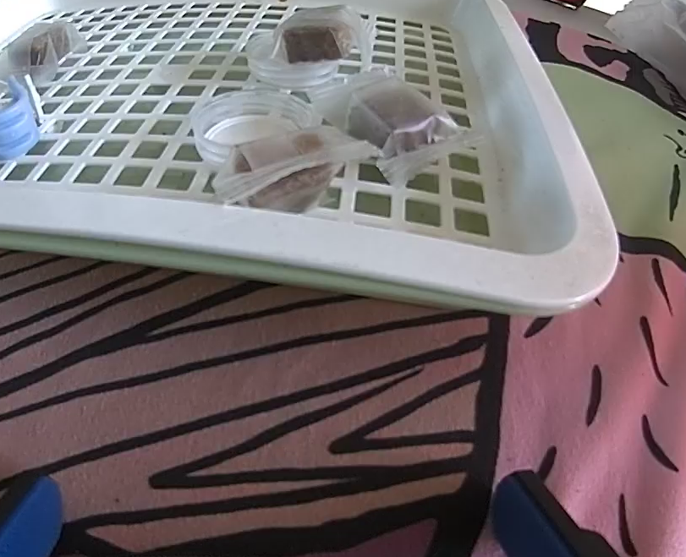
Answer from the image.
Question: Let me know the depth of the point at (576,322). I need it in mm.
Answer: Estimated at 148 mm.

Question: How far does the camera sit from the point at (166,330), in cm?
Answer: Estimated at 13 cm.

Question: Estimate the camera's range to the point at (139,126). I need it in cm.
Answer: 18 cm or so.

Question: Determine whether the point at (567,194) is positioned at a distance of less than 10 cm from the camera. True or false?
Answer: False

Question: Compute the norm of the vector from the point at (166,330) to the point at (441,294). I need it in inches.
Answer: Somewhere around 3 in.

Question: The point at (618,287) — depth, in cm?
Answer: Roughly 16 cm.

